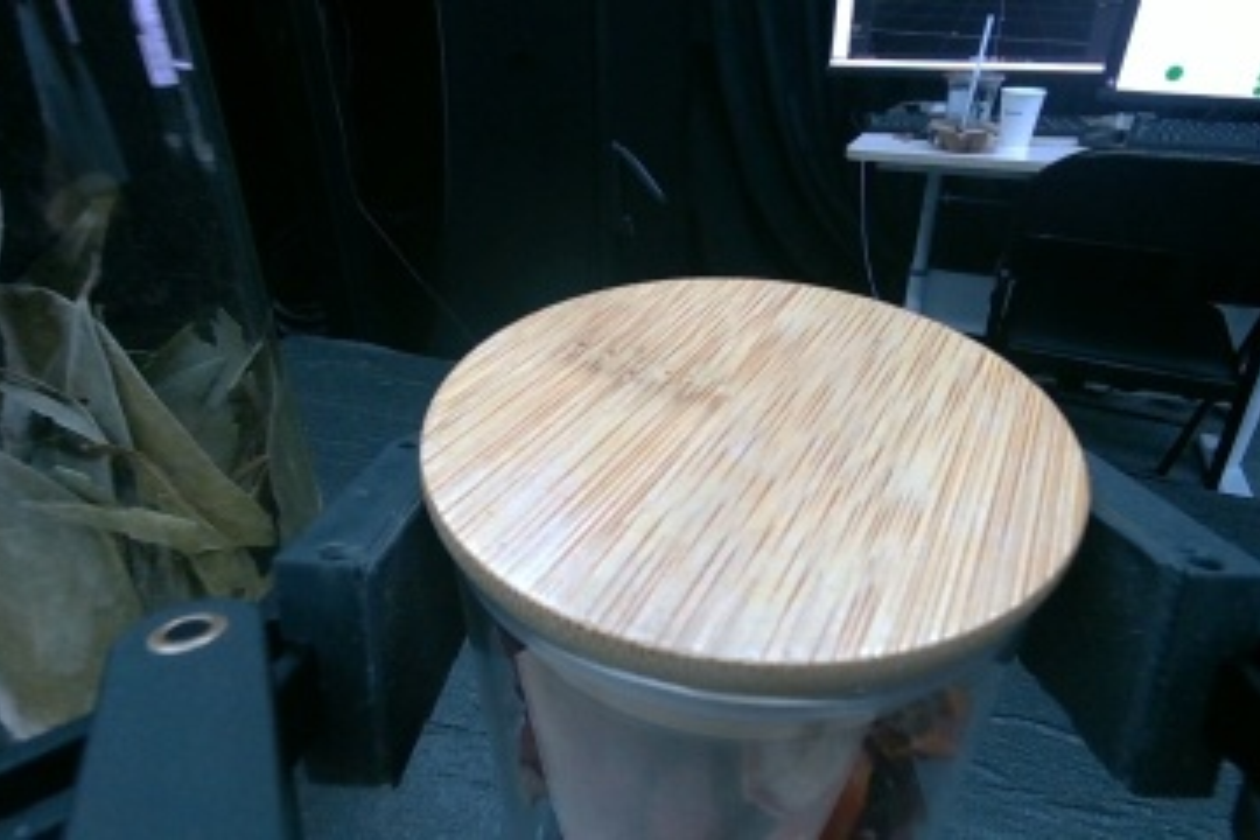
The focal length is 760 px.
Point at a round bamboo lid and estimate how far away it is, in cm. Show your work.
Pixel: (757, 484)
Endpoints: (420, 456), (1083, 516)
Span in pixels = sqrt((1083 - 420)^2 + (516 - 456)^2) = 666 px
Actual span ≈ 5.3 cm
Distance = focal length * actual span / span in pixels = 760 * 5.3 / 666 = 6.0 cm
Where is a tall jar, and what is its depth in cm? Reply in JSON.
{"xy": [117, 488], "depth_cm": 11.9}
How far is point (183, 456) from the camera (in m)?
0.12
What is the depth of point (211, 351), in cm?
12.6
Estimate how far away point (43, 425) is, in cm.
11.4
